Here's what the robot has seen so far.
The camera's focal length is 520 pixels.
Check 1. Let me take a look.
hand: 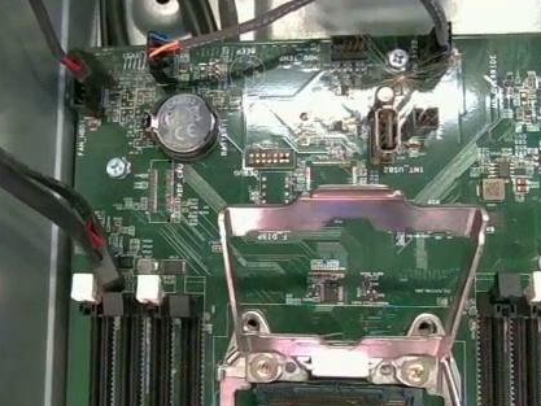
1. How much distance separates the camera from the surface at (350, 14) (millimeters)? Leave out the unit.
191
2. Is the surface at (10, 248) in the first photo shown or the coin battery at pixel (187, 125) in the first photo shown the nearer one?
surface at (10, 248) in the first photo shown
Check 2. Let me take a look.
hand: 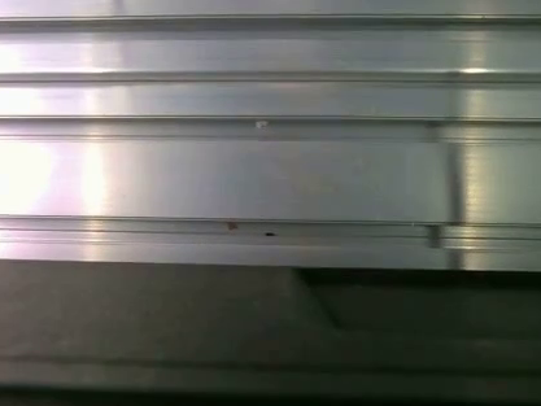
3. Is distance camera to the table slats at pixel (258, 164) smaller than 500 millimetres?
Yes
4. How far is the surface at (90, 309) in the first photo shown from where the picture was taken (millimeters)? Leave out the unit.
161
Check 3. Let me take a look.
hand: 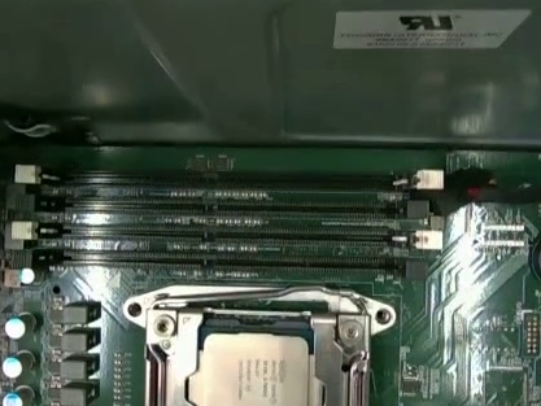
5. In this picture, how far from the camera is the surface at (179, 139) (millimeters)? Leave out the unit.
194
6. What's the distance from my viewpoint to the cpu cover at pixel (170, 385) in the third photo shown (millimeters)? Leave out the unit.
189
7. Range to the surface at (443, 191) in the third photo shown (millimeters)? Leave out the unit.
175
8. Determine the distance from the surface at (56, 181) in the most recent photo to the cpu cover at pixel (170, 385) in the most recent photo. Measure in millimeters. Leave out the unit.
89
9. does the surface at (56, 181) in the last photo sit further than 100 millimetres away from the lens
Yes
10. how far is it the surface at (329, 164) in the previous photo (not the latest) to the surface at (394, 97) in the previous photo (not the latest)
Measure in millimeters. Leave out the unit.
36
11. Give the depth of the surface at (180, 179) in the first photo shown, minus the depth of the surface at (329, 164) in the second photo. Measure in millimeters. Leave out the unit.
-41
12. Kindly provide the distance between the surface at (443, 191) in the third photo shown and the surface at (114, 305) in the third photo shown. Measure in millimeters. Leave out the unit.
127
